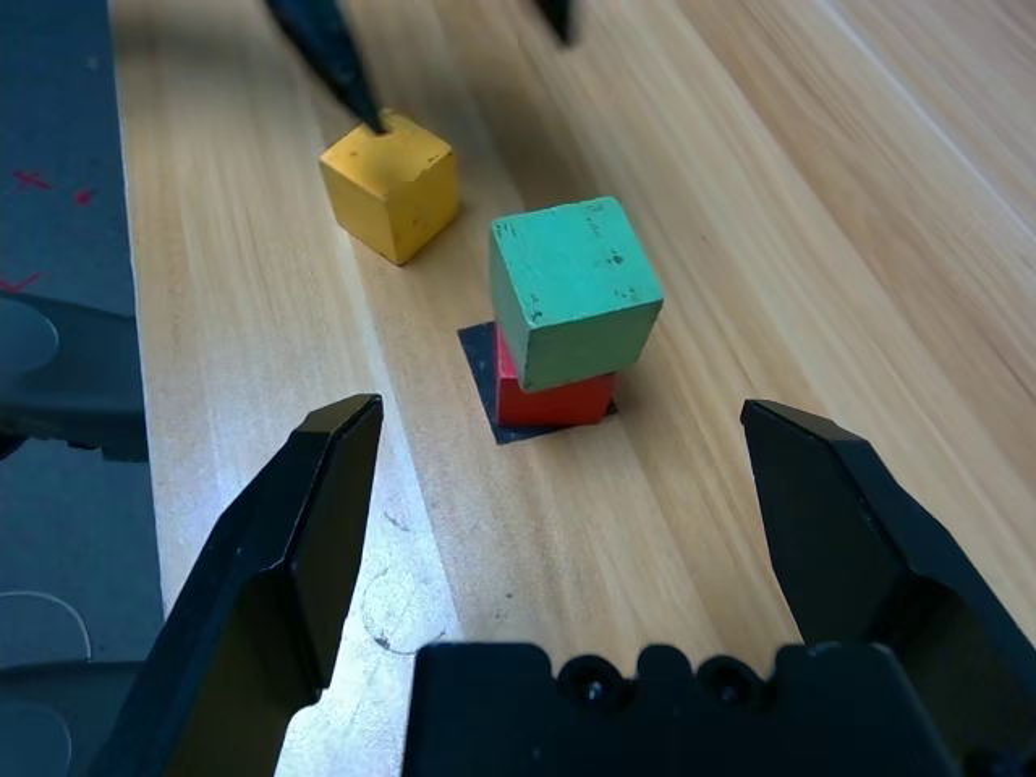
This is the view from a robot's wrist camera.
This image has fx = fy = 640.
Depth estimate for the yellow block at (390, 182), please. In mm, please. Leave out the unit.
258

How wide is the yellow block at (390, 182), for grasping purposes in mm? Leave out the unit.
55

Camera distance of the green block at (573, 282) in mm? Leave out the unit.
190

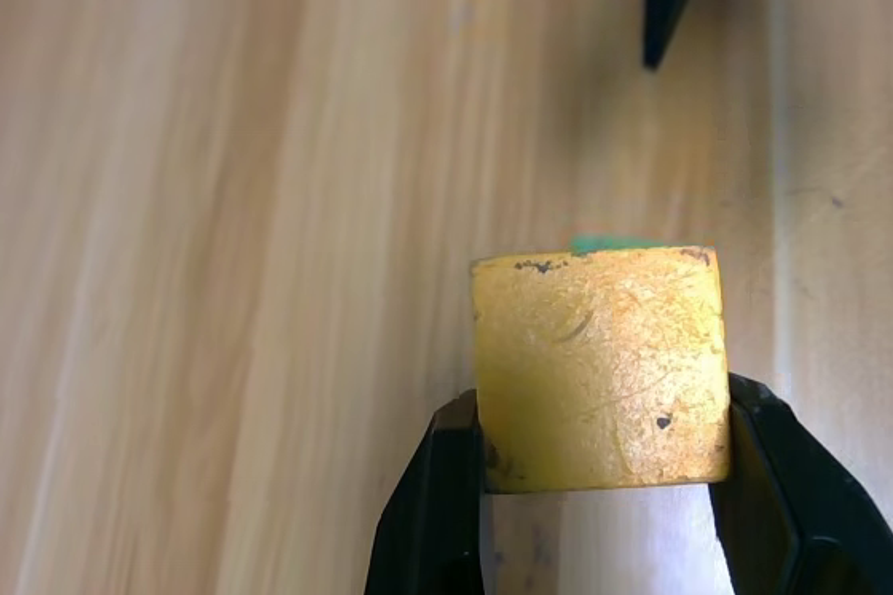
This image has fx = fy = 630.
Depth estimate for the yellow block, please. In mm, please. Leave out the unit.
107

